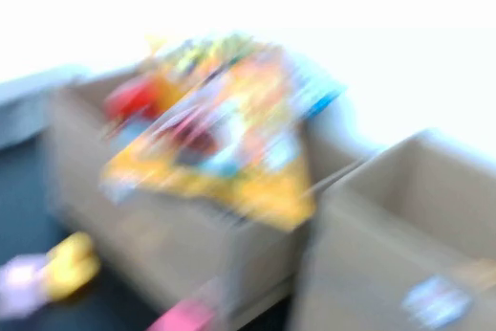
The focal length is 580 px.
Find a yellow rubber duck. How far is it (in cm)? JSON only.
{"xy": [73, 265], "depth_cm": 61.8}
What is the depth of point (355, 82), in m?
0.657
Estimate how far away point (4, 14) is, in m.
0.867
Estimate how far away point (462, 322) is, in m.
0.457
